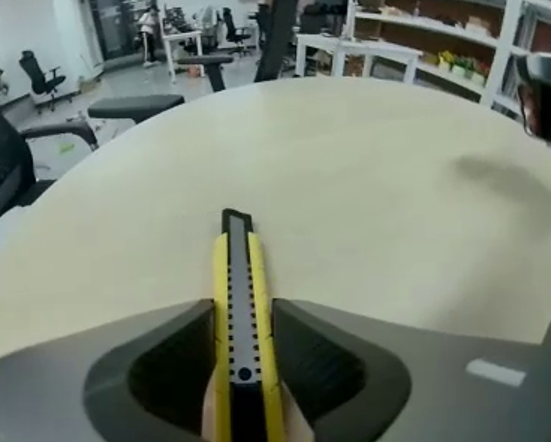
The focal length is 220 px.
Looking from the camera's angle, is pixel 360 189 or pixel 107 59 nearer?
pixel 360 189

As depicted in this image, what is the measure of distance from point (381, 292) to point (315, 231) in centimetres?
5.8

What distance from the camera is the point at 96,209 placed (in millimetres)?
155

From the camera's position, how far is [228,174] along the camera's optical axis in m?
0.196

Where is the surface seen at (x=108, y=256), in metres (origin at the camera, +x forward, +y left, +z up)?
(0.130, 0.112, -0.028)

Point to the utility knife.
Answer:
[235,258]

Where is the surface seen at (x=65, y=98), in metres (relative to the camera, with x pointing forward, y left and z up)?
(2.714, 3.870, 2.203)

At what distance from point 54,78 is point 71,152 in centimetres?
262.5

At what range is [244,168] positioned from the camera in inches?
8.01

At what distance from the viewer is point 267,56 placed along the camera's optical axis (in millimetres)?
365

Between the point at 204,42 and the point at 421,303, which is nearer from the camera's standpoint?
the point at 421,303

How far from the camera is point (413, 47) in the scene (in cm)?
212.7

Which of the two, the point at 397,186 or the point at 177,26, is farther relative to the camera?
the point at 177,26

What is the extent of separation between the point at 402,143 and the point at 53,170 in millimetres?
2354

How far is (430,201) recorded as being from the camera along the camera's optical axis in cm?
18.7

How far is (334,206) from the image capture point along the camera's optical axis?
177mm

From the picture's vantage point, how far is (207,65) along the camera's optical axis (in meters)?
0.785

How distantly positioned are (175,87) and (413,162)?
3540mm

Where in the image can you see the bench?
(409, 182)
